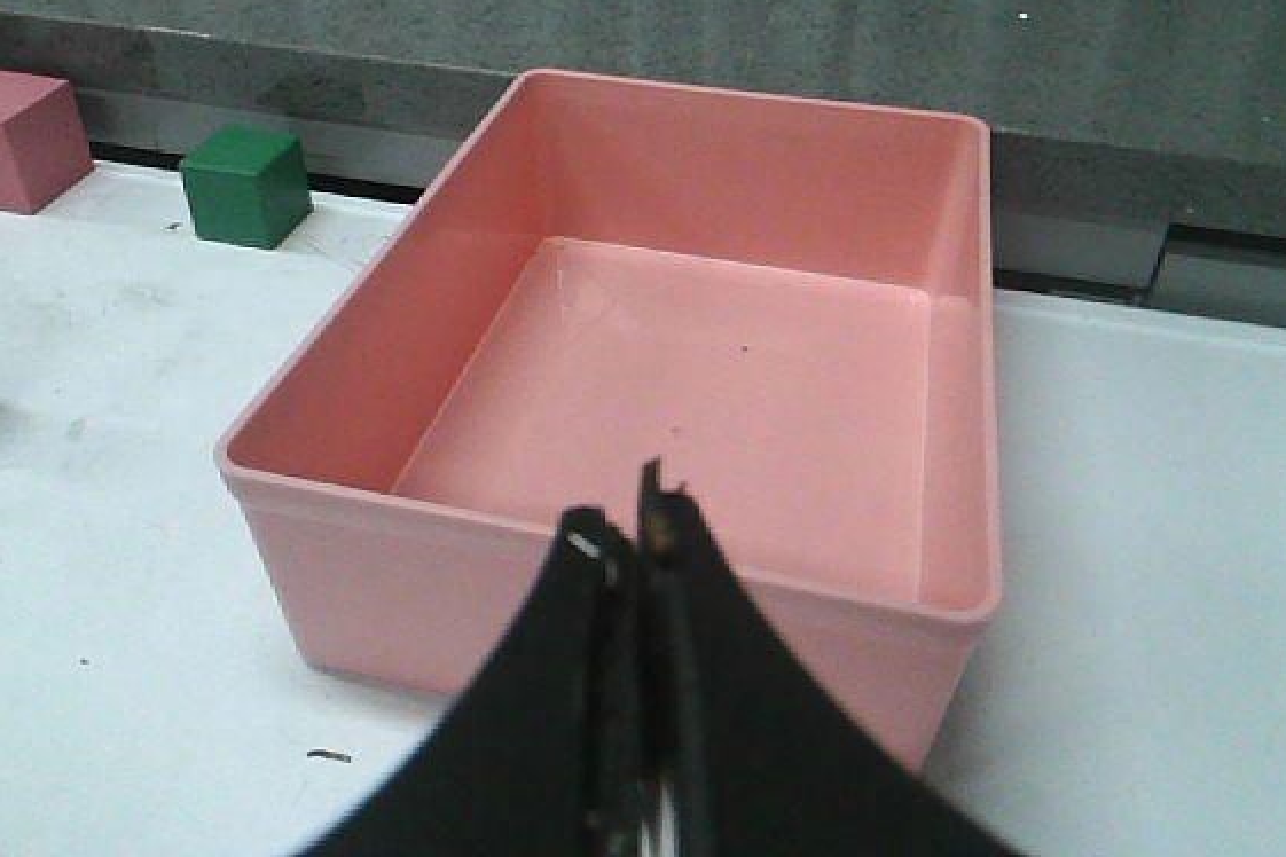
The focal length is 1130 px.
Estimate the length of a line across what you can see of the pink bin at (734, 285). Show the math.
Actual size: about 23.6 cm
Edges: (305, 341), (993, 450)
Apparent size = sqrt((993 - 305)^2 + (450 - 341)^2) = 697 px
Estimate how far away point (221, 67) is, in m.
0.658
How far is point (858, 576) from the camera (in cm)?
44.5
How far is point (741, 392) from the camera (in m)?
0.533
